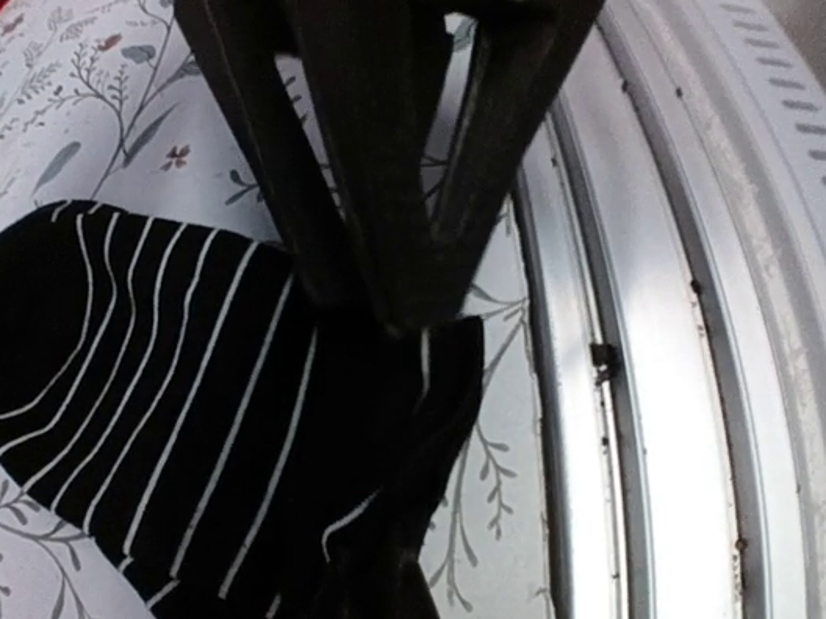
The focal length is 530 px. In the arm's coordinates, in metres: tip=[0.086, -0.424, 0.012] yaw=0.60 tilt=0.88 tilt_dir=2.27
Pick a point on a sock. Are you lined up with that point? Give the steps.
Sock: at (232, 435)
Going straight down, the gripper lands at: (379, 578)
Gap right in the image ≈ -0.033 m
Gap up in the image ≈ 0.032 m
Image right, in the arm's axes = (cos(yaw), sin(yaw)) = (cos(0.60), sin(0.60)) = (0.825, 0.565)
Image up, in the arm's axes = (-sin(yaw), cos(yaw)) = (-0.565, 0.825)
Move = gap right × image right + gap up × image up = -0.033 × (0.825, 0.565) + 0.032 × (-0.565, 0.825) = (-0.045, 0.008) m
Target = tip + move = (0.086, -0.424) + (-0.045, 0.008) = (0.041, -0.416) m
Distance to move = √((-0.045)² + 0.008²) = 0.046 m
Lined up (within 0.02 m)? 0.046 ≥ 0.02, so no
